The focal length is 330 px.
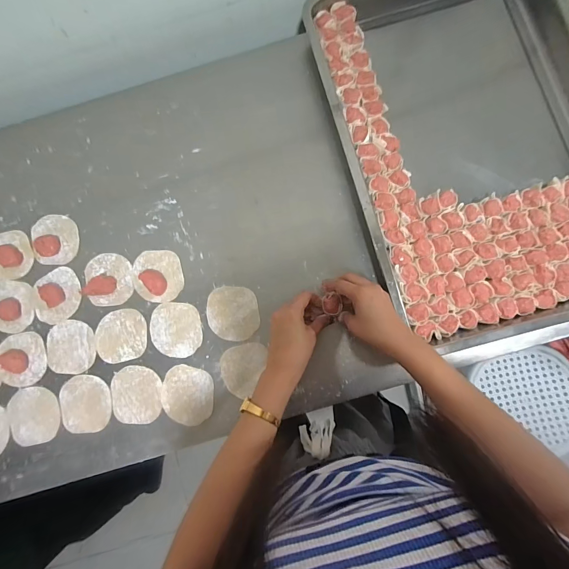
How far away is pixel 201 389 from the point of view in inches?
20.11

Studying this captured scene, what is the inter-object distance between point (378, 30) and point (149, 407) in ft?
3.315

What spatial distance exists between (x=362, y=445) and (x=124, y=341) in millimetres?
386

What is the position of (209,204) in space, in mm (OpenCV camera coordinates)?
(-124, -132, 548)

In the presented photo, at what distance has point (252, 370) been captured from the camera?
0.508 meters

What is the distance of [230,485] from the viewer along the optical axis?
0.337 meters

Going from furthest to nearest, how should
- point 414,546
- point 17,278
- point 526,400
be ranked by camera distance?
1. point 526,400
2. point 17,278
3. point 414,546

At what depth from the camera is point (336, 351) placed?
50.5cm

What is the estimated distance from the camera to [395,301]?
462 millimetres

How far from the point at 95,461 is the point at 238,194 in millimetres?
472

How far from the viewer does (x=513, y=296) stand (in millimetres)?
465

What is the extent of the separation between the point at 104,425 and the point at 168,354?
147 millimetres

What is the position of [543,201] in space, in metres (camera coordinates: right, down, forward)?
(0.378, -0.121, 0.480)

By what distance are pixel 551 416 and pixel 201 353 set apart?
0.832 meters

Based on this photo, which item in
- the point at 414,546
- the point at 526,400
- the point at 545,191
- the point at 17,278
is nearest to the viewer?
the point at 414,546

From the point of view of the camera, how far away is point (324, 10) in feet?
1.784

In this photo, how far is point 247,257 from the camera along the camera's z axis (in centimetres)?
53.7

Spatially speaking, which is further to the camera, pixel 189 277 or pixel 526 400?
pixel 526 400

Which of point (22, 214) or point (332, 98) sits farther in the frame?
point (22, 214)

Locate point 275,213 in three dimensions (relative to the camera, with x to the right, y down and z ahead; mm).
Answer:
(-14, -116, 542)

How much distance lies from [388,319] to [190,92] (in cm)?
50.4

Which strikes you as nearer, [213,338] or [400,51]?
[213,338]

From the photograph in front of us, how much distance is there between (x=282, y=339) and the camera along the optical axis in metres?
0.432
